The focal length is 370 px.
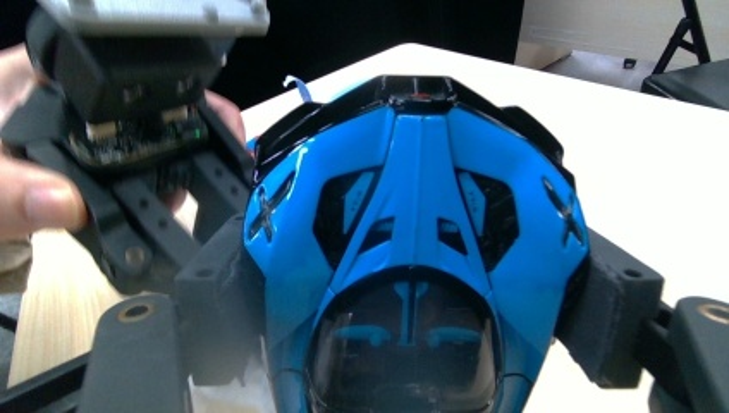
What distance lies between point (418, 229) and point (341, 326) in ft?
0.077

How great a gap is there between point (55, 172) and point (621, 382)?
0.160 m

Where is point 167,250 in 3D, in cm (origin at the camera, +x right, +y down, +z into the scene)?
(-6.4, 1.4, 12.2)

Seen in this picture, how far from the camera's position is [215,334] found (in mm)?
68

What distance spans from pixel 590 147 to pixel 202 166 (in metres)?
0.332

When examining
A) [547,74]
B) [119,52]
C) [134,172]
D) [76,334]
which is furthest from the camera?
[547,74]

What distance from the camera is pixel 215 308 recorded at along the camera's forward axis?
0.066m

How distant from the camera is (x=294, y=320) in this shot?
7.2 cm

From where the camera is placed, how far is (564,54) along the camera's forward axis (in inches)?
74.29

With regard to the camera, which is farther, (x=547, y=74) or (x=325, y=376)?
(x=547, y=74)

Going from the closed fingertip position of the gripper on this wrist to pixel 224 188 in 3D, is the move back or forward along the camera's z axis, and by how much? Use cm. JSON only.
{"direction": "forward", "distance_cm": 3.7}

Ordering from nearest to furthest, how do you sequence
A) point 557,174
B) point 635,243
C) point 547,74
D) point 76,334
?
point 557,174 < point 635,243 < point 76,334 < point 547,74

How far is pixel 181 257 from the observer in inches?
4.84

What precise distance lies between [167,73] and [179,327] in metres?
0.091

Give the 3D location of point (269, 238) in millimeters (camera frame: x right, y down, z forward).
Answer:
(-17, 6, 69)

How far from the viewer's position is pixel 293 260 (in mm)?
69

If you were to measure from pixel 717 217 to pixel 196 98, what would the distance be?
1.078 feet

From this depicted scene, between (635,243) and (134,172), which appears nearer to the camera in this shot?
(134,172)

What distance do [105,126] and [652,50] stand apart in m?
2.003

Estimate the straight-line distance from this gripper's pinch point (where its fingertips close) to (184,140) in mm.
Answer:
92

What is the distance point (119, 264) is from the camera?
115 mm

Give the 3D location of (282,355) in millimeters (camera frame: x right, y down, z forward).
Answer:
(-16, 29, 74)

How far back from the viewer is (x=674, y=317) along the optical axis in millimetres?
63

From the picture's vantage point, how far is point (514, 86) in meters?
0.454

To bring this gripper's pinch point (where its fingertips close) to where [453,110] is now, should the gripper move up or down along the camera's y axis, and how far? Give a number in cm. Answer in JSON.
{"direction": "up", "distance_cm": 2.4}

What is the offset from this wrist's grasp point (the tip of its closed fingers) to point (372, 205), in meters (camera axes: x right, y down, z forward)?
(-0.007, -0.009, -0.047)

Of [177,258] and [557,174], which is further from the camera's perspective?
[177,258]
